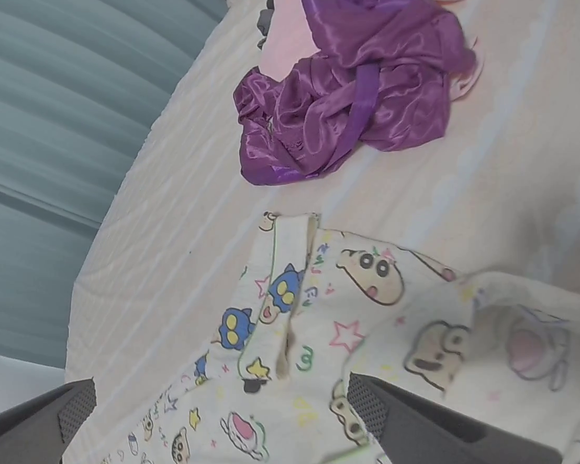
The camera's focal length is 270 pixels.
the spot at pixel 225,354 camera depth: 23cm
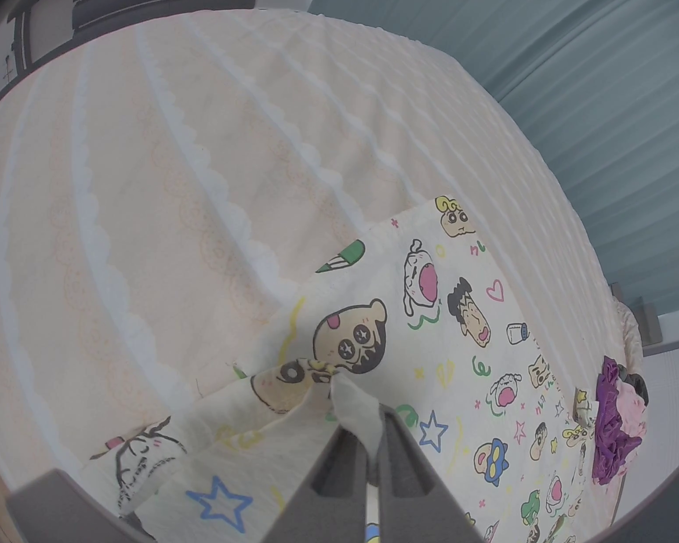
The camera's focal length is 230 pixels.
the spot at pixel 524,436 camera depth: 15cm
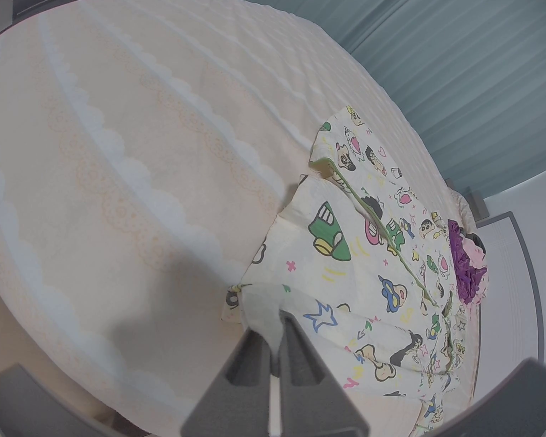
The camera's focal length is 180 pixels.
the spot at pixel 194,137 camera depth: 12cm
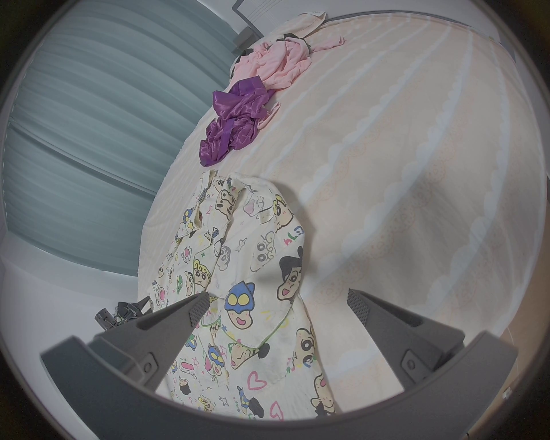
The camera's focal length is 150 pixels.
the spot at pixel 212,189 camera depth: 29cm
